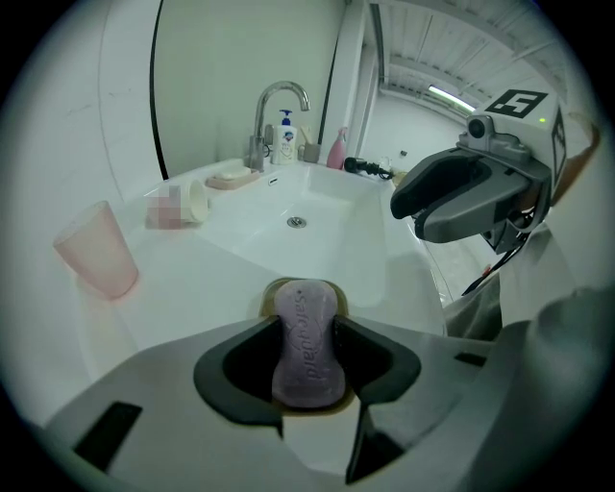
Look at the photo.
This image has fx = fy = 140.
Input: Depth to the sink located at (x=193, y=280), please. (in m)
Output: 0.140 meters
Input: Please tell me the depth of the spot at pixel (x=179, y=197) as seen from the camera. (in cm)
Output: 16.8 centimeters
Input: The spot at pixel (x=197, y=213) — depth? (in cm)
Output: 20.3 centimeters
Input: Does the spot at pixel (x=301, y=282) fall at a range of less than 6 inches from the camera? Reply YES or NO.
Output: YES
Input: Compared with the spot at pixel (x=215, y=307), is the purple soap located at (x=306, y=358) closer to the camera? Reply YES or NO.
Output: YES
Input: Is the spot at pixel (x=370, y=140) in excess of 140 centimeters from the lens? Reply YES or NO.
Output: YES
